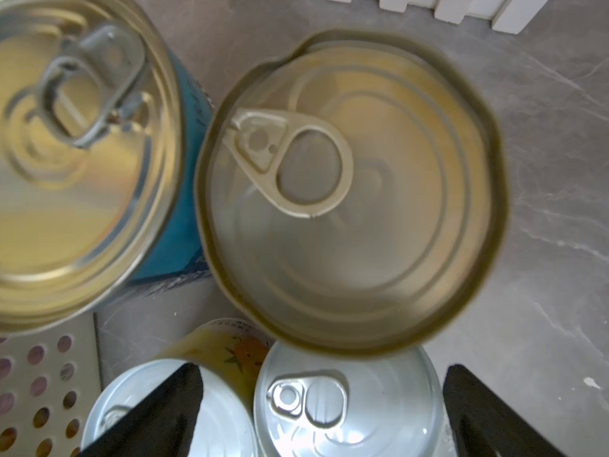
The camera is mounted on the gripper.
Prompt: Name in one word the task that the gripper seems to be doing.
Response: Grasping

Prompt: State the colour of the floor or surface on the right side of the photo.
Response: The surface is grey with lighter veins.

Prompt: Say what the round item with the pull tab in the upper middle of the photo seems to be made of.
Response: It seems to be made of metal.

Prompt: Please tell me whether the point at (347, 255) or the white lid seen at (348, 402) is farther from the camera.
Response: white lid seen at (348, 402)

